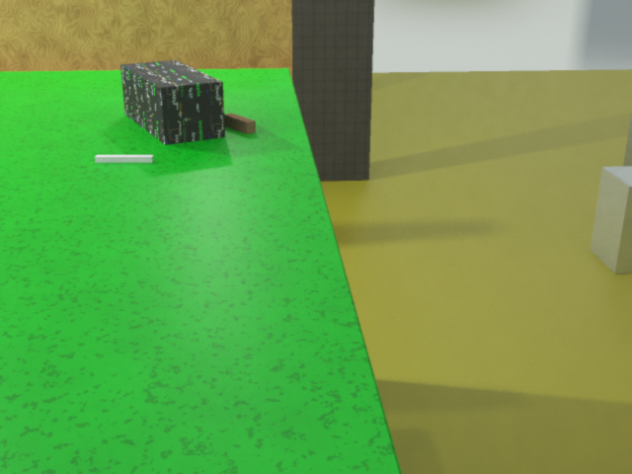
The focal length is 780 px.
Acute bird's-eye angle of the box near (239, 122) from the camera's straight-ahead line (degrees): 39
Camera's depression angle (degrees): 22
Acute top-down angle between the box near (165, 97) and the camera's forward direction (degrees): 29
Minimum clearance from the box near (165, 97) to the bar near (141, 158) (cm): 6.9
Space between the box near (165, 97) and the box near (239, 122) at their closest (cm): 2.1
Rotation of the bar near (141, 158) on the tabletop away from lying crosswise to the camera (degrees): 0
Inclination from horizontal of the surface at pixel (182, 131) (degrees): 90
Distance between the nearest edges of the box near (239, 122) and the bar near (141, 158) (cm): 16.4
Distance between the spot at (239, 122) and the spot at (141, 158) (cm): 18.3
